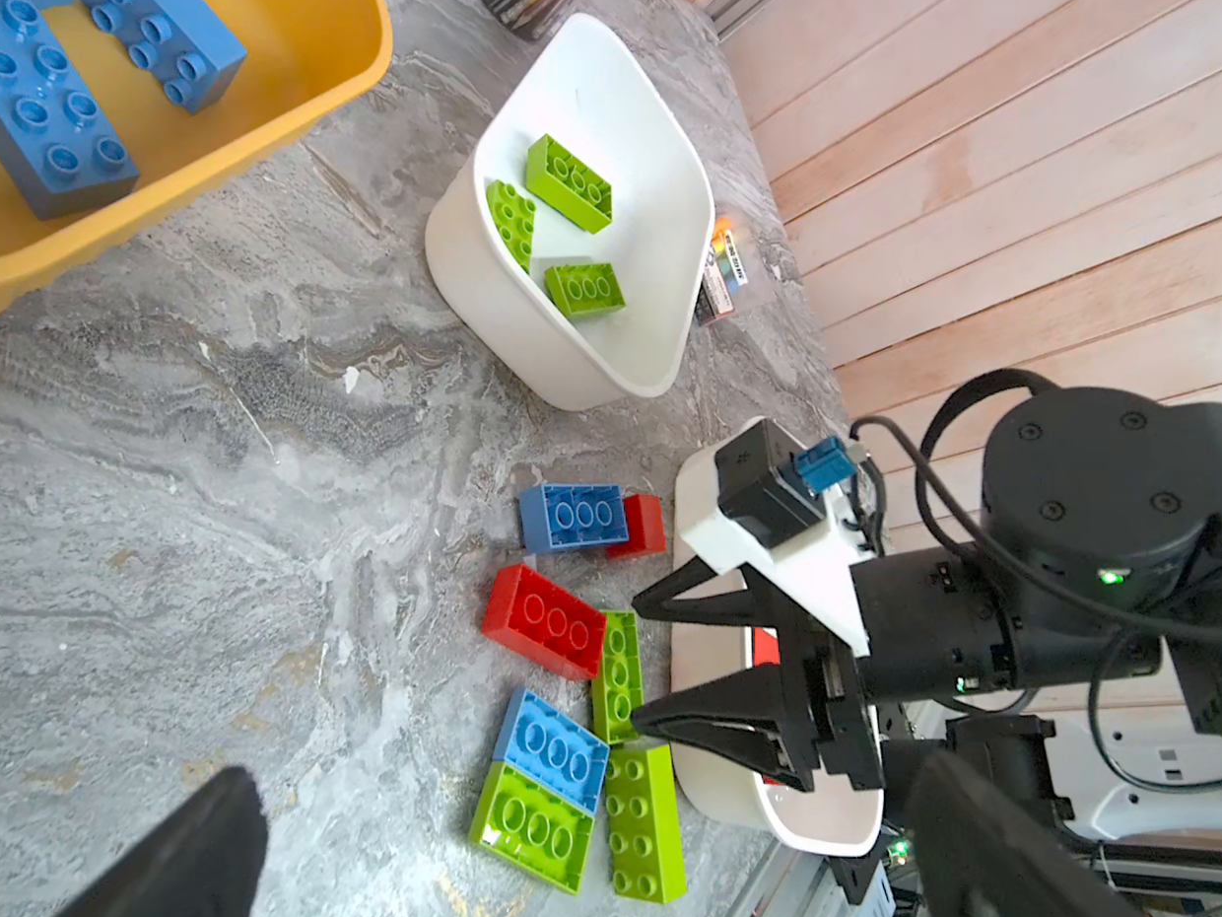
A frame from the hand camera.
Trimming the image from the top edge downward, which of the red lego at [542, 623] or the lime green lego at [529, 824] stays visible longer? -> the lime green lego
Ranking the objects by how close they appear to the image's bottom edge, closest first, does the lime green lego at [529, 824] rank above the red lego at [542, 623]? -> yes
